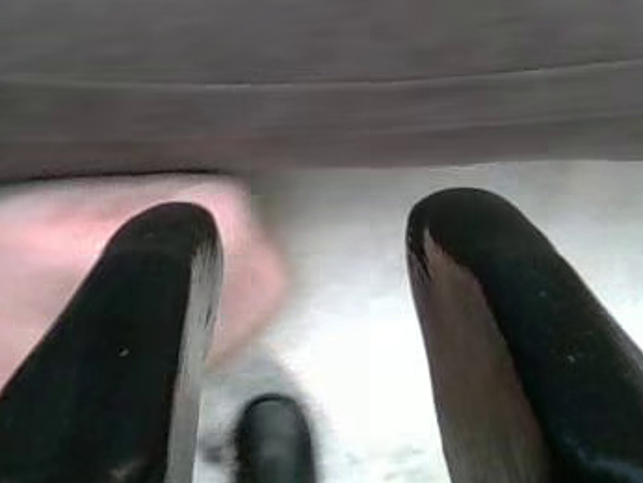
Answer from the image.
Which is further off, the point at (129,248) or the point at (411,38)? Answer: point at (411,38)
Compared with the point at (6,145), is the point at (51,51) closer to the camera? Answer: yes
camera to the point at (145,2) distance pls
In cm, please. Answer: 23.5
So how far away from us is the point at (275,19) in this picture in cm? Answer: 24.3
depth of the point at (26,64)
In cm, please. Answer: 24.7
